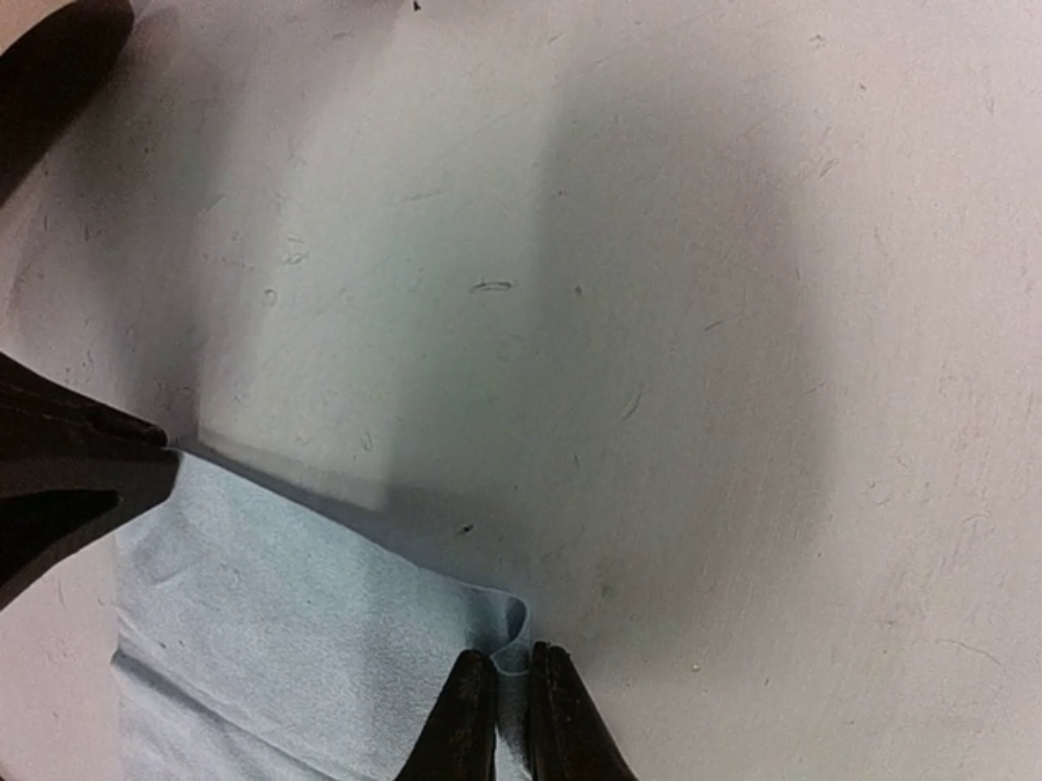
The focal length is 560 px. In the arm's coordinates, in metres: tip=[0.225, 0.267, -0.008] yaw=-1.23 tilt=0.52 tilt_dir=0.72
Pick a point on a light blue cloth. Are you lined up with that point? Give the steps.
Light blue cloth: pixel (287, 651)
Going straight down, the gripper lands at: (513, 668)
Gap right in the image ≈ -0.049 m
Gap up in the image ≈ -0.004 m
Image right, in the arm's axes = (cos(yaw), sin(yaw)) = (cos(-1.23), sin(-1.23)) = (0.334, -0.942)
Image up, in the arm's axes = (-sin(yaw), cos(yaw)) = (0.942, 0.334)
Move = gap right × image right + gap up × image up = -0.049 × (0.334, -0.942) + (-0.004) × (0.942, 0.334) = (-0.020, 0.045) m
Target = tip + move = (0.225, 0.267) + (-0.020, 0.045) = (0.205, 0.312) m
Length of the move = √((-0.020)² + 0.045²) = 0.049 m
Lined up (within 0.02 m)? 0.049 ≥ 0.02, so no
